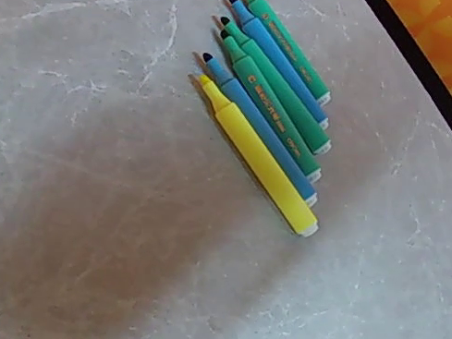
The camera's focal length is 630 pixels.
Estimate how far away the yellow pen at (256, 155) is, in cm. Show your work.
Real size ≈ 12.5 cm
Endpoints: (199, 75), (312, 234)
Size in pixels = √((312 - 199)² + (234 - 75)²) = 195 px
Depth = focal length × real size / size in pixels = 630 × 12.5 / 195 = 40.4 cm
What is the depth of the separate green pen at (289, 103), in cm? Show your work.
Real size ≈ 12.1 cm
Endpoints: (224, 17), (326, 152)
Size in pixels = √((326 - 224)² + (152 - 17)²) = 169 px
Depth = focal length × real size / size in pixels = 630 × 12.1 / 169 = 45.1 cm
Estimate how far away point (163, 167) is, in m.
0.348
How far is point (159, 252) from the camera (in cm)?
31.7
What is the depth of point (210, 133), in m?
0.390
